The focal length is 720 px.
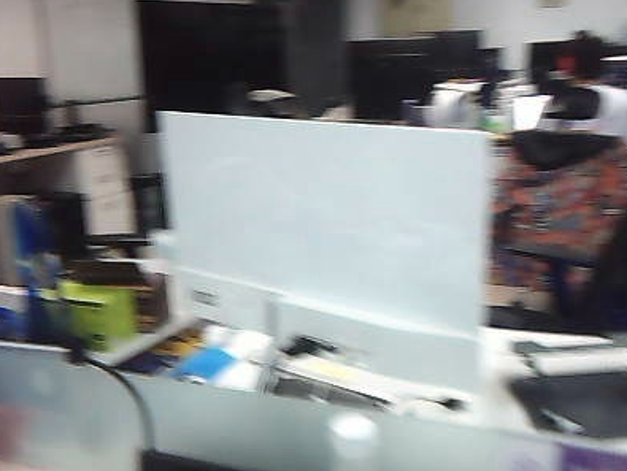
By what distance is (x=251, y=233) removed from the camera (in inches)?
40.22

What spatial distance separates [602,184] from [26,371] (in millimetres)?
2615

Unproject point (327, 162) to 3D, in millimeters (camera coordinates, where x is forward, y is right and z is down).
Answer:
(909, 18, -92)

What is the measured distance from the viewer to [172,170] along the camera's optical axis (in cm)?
109.8

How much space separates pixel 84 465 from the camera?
0.980 m

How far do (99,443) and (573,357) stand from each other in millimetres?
664

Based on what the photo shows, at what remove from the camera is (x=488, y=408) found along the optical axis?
0.974 m

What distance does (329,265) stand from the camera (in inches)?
37.11

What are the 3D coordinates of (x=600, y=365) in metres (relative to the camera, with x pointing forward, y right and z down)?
(1.028, 0.422, 0.192)

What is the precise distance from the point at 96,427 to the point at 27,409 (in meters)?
0.111

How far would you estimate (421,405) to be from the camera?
0.985m

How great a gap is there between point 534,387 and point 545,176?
2212 mm

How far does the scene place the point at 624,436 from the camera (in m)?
0.872

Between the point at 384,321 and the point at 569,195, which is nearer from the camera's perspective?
the point at 384,321

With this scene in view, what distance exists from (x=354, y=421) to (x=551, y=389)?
0.431 metres

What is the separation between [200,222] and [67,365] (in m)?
0.270

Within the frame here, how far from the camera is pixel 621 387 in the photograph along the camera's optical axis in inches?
38.66

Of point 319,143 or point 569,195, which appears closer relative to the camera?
point 319,143

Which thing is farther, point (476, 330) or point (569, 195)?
point (569, 195)

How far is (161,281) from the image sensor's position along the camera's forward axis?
126.4 cm

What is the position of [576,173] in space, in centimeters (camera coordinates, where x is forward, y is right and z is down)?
(301.5, 112.9, -26.6)
